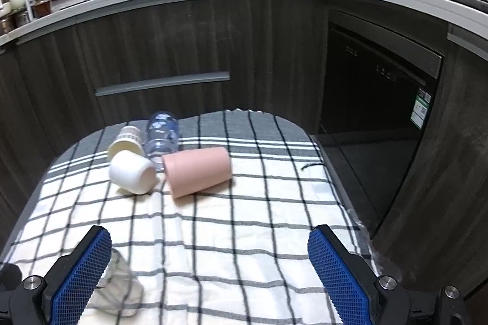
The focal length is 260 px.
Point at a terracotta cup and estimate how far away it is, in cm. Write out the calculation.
Location: (192, 171)
Edge pixels: (166, 178), (229, 157)
Size in the image = sqrt((229 - 166)**2 + (178 - 157)**2) = 66 px
Actual size ~ 10.8 cm
Distance = focal length * actual size / size in the image = 260 * 10.8 / 66 = 42.5 cm
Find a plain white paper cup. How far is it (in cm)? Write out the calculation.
Location: (131, 171)
Edge pixels: (111, 161), (155, 183)
Size in the image = sqrt((155 - 111)**2 + (183 - 161)**2) = 49 px
Actual size ~ 8.7 cm
Distance = focal length * actual size / size in the image = 260 * 8.7 / 49 = 46.2 cm
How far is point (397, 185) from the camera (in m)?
0.56
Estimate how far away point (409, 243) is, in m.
0.49
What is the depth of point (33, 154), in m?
1.09
